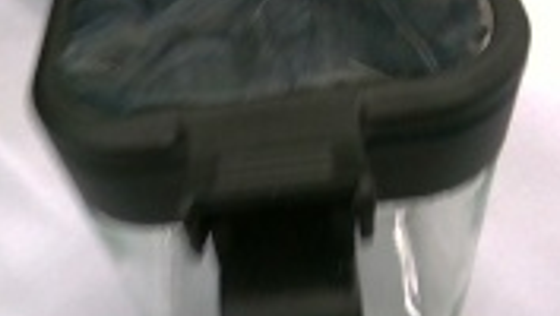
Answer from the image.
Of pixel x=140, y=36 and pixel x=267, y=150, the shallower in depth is pixel x=267, y=150.
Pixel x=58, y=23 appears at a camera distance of 11 cm.
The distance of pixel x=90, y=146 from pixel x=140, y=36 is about 2 cm.
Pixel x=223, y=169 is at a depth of 7 cm.
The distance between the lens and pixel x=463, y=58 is 10 cm.
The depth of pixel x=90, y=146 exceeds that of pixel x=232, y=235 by 2 cm.
